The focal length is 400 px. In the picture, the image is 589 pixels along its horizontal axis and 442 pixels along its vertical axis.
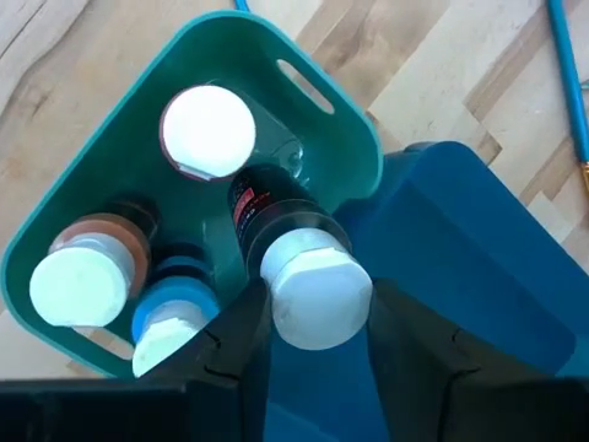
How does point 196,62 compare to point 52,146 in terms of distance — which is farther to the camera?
point 52,146

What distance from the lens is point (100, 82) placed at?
195 mm

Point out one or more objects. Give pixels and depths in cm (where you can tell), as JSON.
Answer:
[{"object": "white cap", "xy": [82, 276], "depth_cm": 11.4}, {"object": "small teal tub", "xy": [71, 210]}, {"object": "pale cap", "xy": [172, 332], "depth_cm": 12.6}]

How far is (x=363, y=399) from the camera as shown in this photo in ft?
0.893

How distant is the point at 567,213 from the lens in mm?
283

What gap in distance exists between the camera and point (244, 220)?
0.137 m

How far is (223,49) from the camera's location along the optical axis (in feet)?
0.570

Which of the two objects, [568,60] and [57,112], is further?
[568,60]

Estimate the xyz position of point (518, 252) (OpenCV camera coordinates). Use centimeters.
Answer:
(13.4, 1.9, 24.1)

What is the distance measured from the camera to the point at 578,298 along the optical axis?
24.1 centimetres

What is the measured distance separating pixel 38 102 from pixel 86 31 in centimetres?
4.2

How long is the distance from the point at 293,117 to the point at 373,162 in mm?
57

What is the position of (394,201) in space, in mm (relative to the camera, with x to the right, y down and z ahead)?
(61, -12, 247)

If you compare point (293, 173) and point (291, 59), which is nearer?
point (291, 59)

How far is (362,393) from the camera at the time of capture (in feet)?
0.889

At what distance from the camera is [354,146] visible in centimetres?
18.8

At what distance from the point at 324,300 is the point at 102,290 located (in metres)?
0.067

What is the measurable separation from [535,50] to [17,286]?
1.007ft
